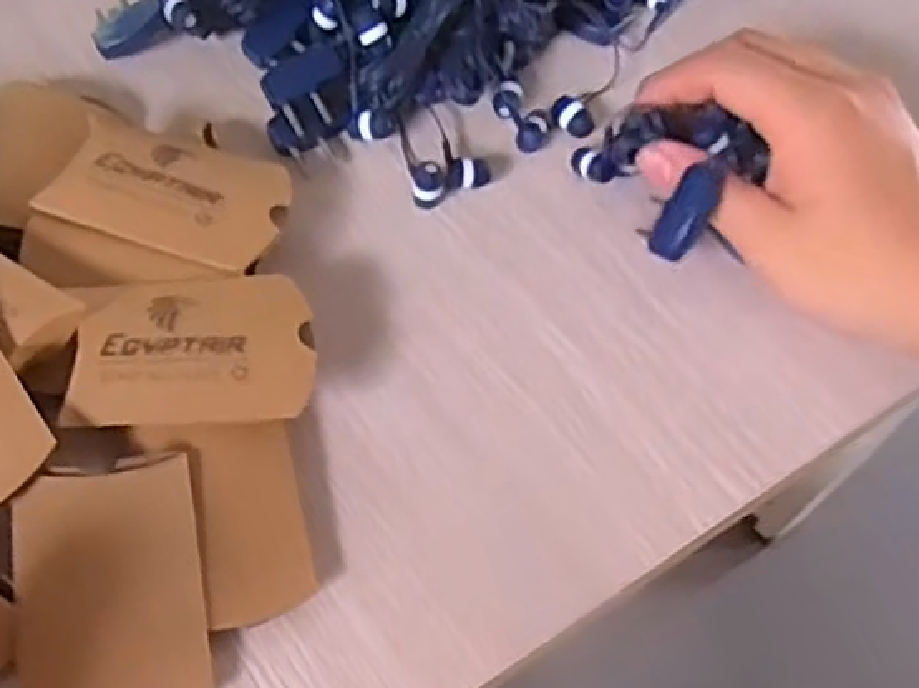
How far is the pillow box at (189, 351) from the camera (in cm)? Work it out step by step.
Endpoints: (70, 373), (316, 355)
Actual span ≈ 8.3 cm
Apparent span = sqrt((316 - 70)^2 + (373 - 355)^2) = 247 px
Focal length ≈ 1020 px
Depth = focal length * actual span / apparent span = 1020 * 8.3 / 247 = 34.3 cm
